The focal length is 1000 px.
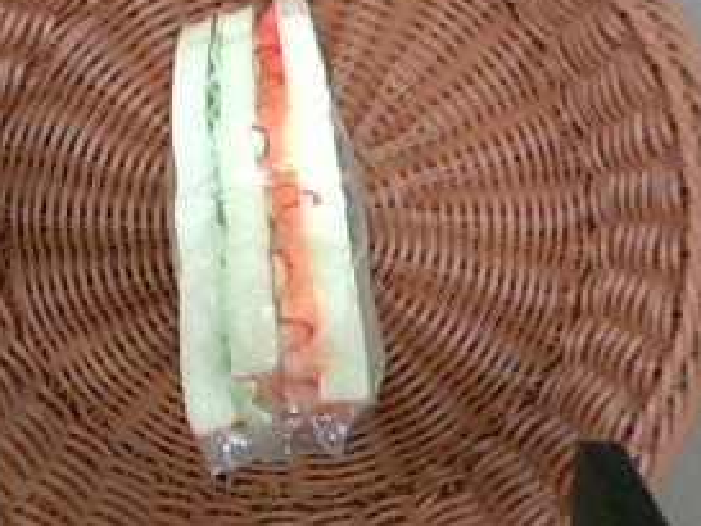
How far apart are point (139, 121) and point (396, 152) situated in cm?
9.3

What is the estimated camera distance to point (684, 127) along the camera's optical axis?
31.2 cm

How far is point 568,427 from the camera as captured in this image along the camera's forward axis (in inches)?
14.11

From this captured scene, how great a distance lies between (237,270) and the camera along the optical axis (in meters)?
0.27

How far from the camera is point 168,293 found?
36.6 centimetres

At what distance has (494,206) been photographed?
361 millimetres

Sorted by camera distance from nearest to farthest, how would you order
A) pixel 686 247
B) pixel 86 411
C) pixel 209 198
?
pixel 209 198
pixel 686 247
pixel 86 411

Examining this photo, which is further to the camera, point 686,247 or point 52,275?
point 52,275

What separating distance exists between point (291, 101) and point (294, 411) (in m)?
0.09

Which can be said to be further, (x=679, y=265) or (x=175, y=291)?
(x=175, y=291)

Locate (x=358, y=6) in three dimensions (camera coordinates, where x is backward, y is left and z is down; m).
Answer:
(-0.349, -0.003, -0.092)

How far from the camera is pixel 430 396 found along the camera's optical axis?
1.225 feet

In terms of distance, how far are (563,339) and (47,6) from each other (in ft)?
0.73

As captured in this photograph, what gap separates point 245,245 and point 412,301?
0.353 ft

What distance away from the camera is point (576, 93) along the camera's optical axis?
1.157 feet

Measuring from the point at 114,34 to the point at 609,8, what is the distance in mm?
173

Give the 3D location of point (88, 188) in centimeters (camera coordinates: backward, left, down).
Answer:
(-36.2, 9.5, -2.7)

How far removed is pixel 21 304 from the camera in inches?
14.65

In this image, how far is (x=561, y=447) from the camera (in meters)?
0.35

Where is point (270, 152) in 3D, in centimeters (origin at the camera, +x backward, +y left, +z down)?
(-28.7, 2.3, -3.2)

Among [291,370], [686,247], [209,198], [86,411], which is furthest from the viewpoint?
[86,411]

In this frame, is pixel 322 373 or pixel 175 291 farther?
pixel 175 291

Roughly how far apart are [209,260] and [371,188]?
0.10 meters
